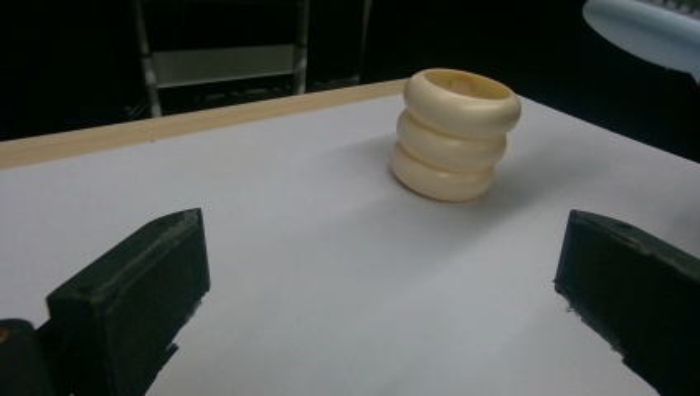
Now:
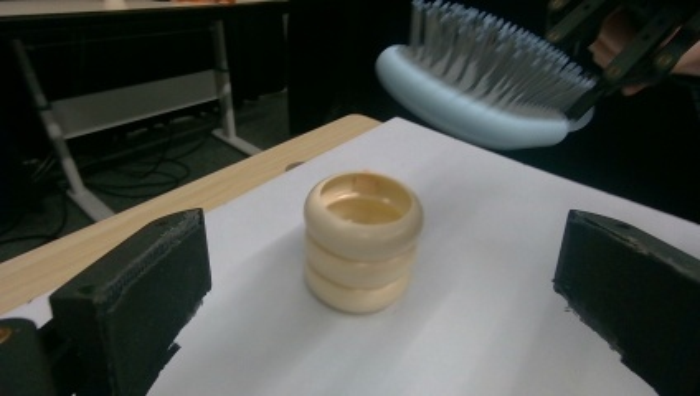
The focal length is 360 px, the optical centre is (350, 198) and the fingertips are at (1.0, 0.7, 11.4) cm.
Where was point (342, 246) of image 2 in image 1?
[440, 118]
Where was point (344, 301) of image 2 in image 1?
[424, 182]
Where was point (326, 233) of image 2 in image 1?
[427, 105]
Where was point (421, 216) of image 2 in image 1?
[517, 108]
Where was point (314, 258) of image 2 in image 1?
[406, 138]
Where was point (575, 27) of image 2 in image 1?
out of view
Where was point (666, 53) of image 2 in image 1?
out of view
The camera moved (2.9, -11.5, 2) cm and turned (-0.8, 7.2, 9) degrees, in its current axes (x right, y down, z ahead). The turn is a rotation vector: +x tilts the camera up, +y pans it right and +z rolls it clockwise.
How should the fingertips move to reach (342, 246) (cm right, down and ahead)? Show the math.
Match in image 1: (440, 118)
Lens distortion: small
Without the rotation = (440, 118) rotated by (0.8, -7.2, -9) degrees = (380, 105)
Shift in y = 105 − 246 = -141 px
Pixels from centre = 105 − 198 = -93 px
Depth = (focal length × move down − pixels from centre × move ahead) / shift = (360 × (-11.5) − (-93) × 2) / (-141) = (-4140 − (-186)) / (-141) = -3954 / (-141) = 28.0 cm
Right of the camera = (x − centre x) × depth / focal length = (342 − 350) × 28.0 / 360 = -0.6 cm
Down from the camera = (y − centre y) × depth / focal length = (246 − 198) × 28.0 / 360 = 3.7 cm
From the fingertips = (right, down, depth) − fingertips = (-0.6, 3.7, 28.0) − (1.0, 0.7, 11.4) = (-1.6, 3.0, 16.6) cm
Would closing now pinch that exact spot? no
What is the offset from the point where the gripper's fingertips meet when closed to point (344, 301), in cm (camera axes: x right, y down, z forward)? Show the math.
Match in image 1: (424, 182)
Lens distortion: small
Without the rotation = (424, 182) rotated by (0.8, -7.2, -9) degrees = (374, 170)
Shift in y = 170 − 301 = -131 px
Pixels from centre = 170 − 198 = -28 px
Depth = (focal length × move down − pixels from centre × move ahead) / shift = (360 × (-11.5) − (-28) × 2) / (-131) = (-4140 − (-56)) / (-131) = -4084 / (-131) = 31.2 cm
Right of the camera = (x − centre x) × depth / focal length = (344 − 350) × 31.2 / 360 = -0.5 cm
Down from the camera = (y − centre y) × depth / focal length = (301 − 198) × 31.2 / 360 = 8.9 cm
From the fingertips = (right, down, depth) − fingertips = (-0.5, 8.9, 31.2) − (1.0, 0.7, 11.4) = (-1.5, 8.2, 19.8) cm
Would closing now pinch that exact spot? no
